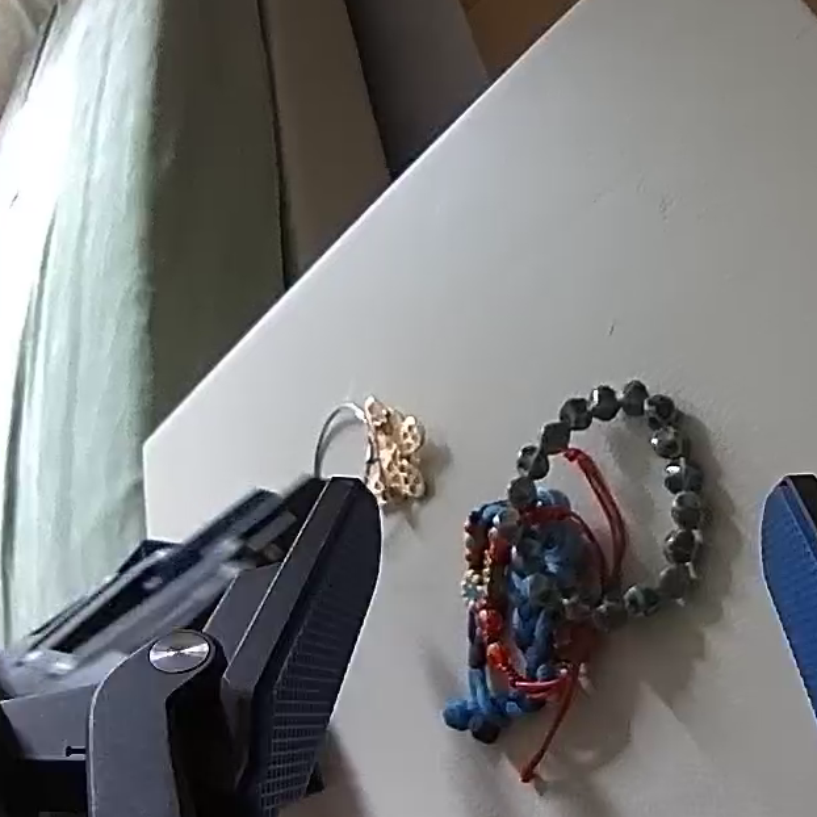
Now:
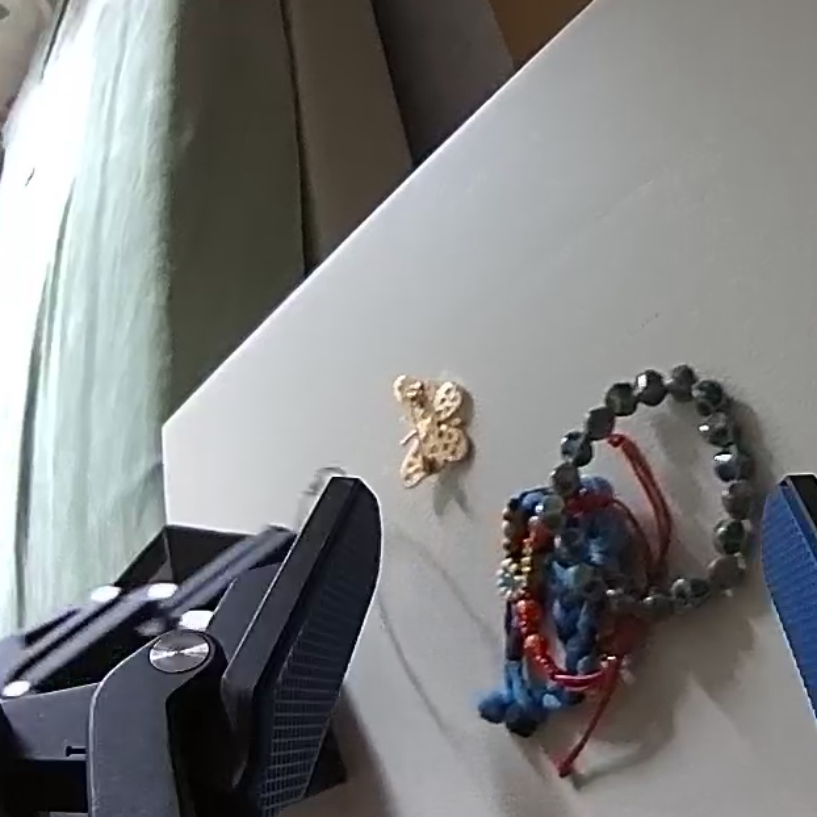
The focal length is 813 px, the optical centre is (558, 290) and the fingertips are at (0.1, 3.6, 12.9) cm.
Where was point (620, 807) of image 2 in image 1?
[582, 812]
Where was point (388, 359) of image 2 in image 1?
[360, 373]
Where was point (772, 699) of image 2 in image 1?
[726, 707]
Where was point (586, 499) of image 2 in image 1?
[542, 512]
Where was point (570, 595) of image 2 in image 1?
[528, 605]
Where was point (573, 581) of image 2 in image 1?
[530, 591]
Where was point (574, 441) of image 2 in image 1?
[529, 456]
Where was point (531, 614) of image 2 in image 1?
[492, 623]
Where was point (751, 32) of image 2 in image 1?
[704, 51]
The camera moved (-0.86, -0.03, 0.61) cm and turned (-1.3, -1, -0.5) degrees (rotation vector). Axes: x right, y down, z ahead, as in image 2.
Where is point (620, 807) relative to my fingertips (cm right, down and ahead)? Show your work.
Match in image 1: (582, 812)
Lens distortion: too large to triangulate
Estimated depth ~ 19.4 cm
Right of the camera ~ 1.8 cm
Down from the camera ~ 14.5 cm
From the fingertips = (right, down, depth) - fingertips = (1.8, 14.5, 19.4) - (0.1, 3.6, 12.9) = (1.7, 10.9, 6.5) cm
If I closed now, would that point be between the fingertips? no
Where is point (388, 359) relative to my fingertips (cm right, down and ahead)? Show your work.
Match in image 1: (360, 373)
Lens distortion: too large to triangulate
Estimated depth ~ 31.6 cm
Right of the camera = (x - centre x) * depth / focal length = (388 - 558) * 31.6 / 813 = -6.6 cm
Down from the camera = (y - centre y) * depth / focal length = (359 - 290) * 31.6 / 813 = 2.7 cm
From the fingertips = (right, down, depth) - fingertips = (-6.6, 2.7, 31.6) - (0.1, 3.6, 12.9) = (-6.7, -0.9, 18.7) cm
If I closed now, would that point be between the fingertips? no
